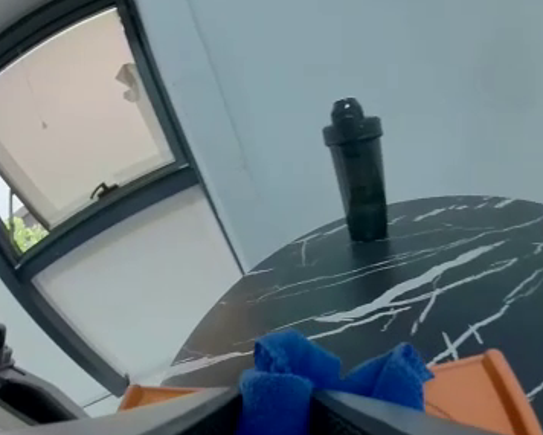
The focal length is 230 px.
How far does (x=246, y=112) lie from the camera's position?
0.628 meters

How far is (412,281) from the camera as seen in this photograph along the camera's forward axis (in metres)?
0.249

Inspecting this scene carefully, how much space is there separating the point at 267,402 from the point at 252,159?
643mm

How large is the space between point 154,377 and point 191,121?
1.176m

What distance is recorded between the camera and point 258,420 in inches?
2.81

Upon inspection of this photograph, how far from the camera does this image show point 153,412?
0.058m

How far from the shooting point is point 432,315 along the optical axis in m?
0.193

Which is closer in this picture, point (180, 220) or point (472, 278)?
point (472, 278)

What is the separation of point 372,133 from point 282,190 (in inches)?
15.66

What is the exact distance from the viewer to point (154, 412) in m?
0.058

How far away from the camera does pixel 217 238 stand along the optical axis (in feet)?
3.272

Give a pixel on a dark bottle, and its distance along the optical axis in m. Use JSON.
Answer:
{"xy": [357, 176], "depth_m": 0.344}

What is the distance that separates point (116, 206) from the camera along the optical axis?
80.7 centimetres

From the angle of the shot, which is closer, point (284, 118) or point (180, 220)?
point (284, 118)

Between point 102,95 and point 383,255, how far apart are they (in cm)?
119.8

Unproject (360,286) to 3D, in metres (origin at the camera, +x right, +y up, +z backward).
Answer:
(0.115, -0.084, -0.272)

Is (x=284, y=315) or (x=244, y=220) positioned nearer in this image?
(x=284, y=315)

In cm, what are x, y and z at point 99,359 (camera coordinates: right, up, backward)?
(-85.9, -63.3, -83.1)
